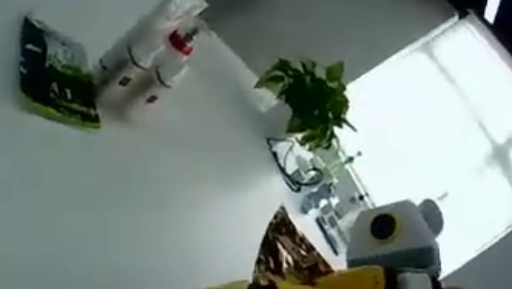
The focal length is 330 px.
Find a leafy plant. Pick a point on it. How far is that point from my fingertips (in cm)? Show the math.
Where the fingertips would meet: pixel (251, 258), depth ≈ 12.4 cm
Leafy plant: pixel (315, 96), depth ≈ 115.9 cm
Forward = object depth − fingertip depth = 115.9 − 12.4 = 103.5 cm
Right of the fingertips ≈ 20.9 cm
Down from the fingertips ≈ -18.1 cm
Straight-line distance = √(forward² + right² + down²) = √(103.5² + 20.9² + (-18.1)²) = 107.1 cm
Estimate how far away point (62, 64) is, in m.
0.352
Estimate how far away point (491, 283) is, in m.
1.781
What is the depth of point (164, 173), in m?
0.448
